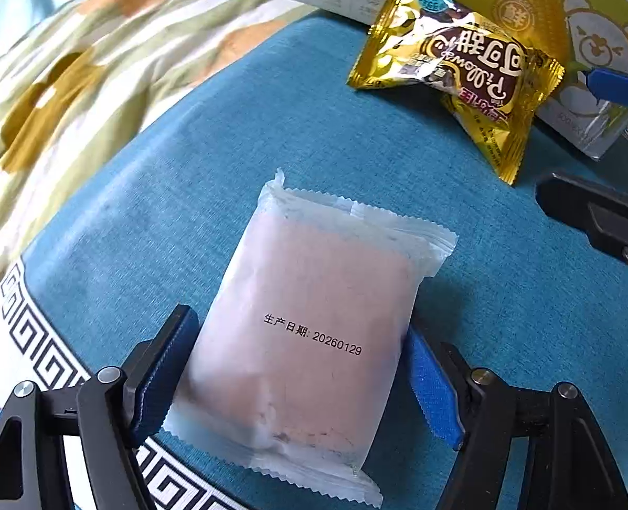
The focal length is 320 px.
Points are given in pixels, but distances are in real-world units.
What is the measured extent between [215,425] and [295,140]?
0.139 m

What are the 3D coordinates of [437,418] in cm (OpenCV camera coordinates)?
(3.3, 4.4, 7.5)

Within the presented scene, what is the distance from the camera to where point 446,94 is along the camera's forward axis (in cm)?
17.1

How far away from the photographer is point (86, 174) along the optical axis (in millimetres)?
332

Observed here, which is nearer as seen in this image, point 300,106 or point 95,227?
point 95,227

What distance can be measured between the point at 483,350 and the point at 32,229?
49.5cm

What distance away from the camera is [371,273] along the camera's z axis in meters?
0.105

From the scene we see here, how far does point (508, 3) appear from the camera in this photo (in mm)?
123

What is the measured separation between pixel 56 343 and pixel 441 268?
18.6cm

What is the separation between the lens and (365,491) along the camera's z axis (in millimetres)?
83

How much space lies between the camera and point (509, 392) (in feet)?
0.222

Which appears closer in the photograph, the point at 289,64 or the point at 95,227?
the point at 95,227

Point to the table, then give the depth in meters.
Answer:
(192,200), 0.147 meters

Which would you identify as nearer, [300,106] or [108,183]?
[108,183]

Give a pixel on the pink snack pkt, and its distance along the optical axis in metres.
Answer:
[312, 332], 0.095 metres

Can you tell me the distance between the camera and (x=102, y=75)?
39.9cm

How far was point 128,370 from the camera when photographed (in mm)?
73

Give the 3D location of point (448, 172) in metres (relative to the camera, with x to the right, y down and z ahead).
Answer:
(0.074, -0.044, 0.161)

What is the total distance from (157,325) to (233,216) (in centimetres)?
6.0
